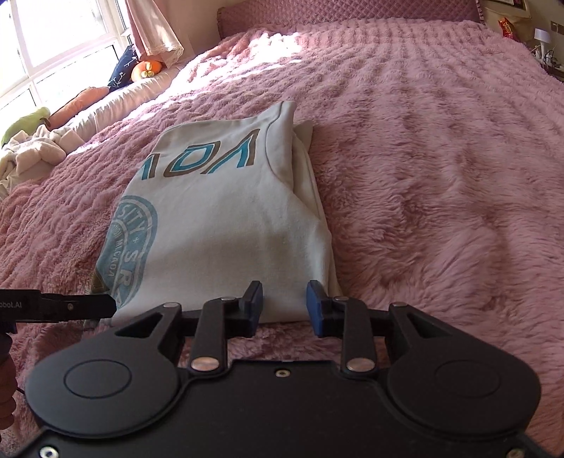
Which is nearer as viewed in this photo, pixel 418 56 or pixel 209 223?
pixel 209 223

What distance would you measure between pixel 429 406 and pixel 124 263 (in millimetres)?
240

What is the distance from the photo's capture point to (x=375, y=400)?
0.045m

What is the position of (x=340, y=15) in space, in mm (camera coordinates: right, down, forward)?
(370, -1477, 1342)

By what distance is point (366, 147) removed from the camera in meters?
0.260

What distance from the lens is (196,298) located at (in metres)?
0.148

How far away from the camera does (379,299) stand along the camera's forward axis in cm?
13.8

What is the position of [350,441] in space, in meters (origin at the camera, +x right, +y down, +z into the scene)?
(0.012, 0.039, 0.035)

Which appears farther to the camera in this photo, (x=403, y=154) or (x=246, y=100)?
(x=246, y=100)

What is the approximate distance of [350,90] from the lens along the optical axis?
1.431 ft

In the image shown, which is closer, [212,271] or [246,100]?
[212,271]

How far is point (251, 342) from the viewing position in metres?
0.138

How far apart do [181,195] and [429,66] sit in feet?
2.250

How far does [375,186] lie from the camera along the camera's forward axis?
0.689ft

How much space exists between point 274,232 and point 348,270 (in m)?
0.058

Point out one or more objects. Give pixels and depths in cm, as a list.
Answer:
- pink bedspread (441,159): 21.1 cm
- quilted headboard (334,10): 133.4 cm

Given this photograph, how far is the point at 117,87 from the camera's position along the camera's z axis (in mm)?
1296

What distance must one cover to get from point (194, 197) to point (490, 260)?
0.249m
